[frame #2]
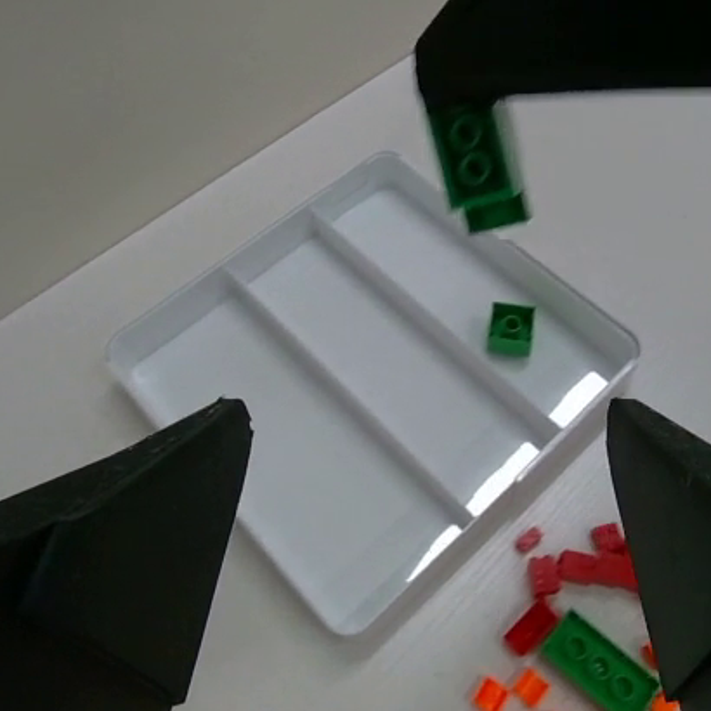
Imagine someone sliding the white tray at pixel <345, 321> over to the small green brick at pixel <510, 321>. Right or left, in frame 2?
right
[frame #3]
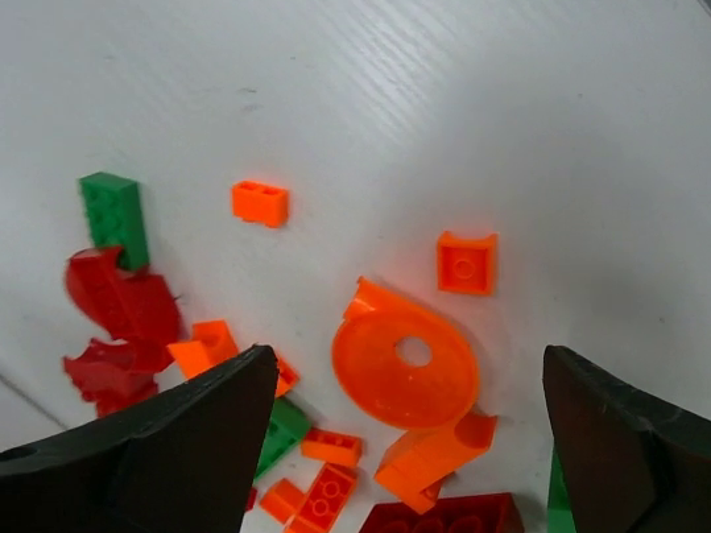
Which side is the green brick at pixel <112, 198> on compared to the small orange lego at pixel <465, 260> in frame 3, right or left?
left
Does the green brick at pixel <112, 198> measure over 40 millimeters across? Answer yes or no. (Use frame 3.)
no
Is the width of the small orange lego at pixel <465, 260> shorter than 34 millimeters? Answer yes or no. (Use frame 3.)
yes
